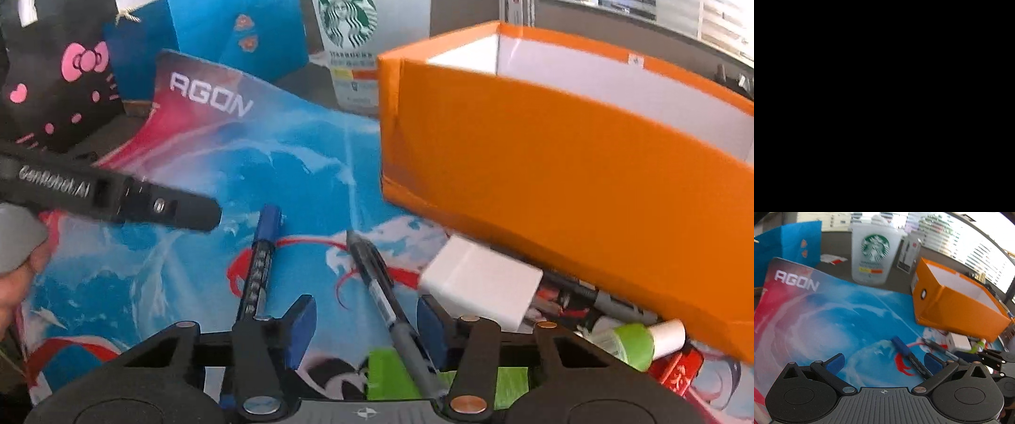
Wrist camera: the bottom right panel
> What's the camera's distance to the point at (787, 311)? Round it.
I'd say 8 inches.
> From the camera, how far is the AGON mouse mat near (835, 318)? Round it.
Maybe 9 inches.
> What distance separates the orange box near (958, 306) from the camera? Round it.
About 8 inches from the camera.
